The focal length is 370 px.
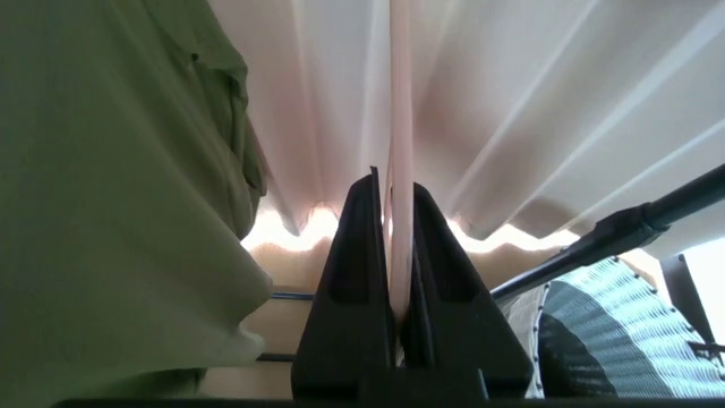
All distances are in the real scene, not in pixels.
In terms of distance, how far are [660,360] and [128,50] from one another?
0.97m

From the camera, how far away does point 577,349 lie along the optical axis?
901 mm

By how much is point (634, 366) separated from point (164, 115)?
38.01 inches

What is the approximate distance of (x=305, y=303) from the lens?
3.235 ft

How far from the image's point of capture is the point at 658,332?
71.2cm

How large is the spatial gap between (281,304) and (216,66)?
725 mm

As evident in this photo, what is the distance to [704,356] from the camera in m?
0.65

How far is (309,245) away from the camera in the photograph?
1064 mm

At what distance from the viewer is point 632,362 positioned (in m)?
0.77

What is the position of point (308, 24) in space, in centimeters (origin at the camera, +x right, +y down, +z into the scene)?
(-6.3, -22.4, 45.6)

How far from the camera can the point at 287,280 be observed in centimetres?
101.6

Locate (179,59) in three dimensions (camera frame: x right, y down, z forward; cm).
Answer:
(-16.1, -13.1, 33.0)

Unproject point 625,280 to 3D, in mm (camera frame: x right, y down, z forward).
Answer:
(511, 144, 704)

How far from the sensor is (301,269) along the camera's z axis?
103.5 cm

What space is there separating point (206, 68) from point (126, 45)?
0.336ft

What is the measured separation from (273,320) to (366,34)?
0.74m

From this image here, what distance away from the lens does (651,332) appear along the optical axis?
2.367 feet
